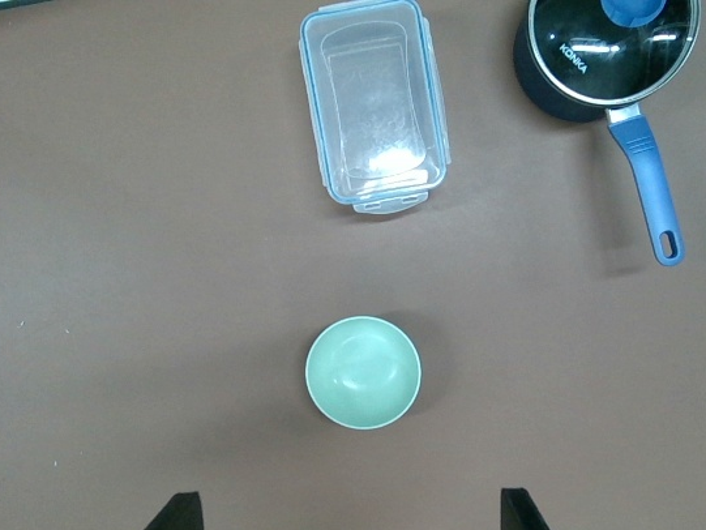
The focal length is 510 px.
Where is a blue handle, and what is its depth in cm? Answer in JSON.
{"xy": [633, 133], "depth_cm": 52.7}
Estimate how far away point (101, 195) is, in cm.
62.2
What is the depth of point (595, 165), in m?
0.602
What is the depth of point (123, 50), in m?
0.602
